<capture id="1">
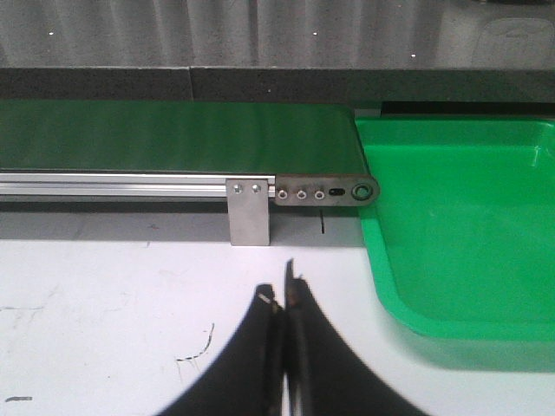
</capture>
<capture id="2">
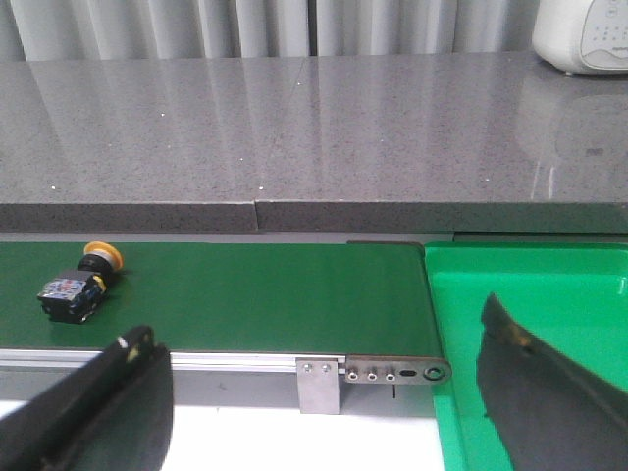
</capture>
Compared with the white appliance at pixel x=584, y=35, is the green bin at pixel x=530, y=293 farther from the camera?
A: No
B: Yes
A

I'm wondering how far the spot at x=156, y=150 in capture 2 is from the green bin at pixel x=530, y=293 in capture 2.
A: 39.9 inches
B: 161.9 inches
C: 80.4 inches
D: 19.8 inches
D

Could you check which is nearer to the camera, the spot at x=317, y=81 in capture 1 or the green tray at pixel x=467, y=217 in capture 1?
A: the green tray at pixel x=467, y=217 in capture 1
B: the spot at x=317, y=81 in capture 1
A

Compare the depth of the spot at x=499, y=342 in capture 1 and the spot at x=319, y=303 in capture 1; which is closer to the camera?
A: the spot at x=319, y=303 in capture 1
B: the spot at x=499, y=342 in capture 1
B

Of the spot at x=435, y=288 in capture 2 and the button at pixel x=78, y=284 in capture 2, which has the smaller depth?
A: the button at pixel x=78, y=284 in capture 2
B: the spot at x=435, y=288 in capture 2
A

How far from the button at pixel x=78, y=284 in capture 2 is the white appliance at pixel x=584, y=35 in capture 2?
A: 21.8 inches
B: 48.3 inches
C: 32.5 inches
C

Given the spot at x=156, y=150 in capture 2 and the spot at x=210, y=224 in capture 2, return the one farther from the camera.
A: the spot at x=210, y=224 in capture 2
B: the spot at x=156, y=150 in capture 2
B

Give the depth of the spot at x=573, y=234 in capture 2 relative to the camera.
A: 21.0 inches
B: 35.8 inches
A

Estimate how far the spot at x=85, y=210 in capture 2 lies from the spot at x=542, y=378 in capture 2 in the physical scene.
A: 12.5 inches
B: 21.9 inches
B

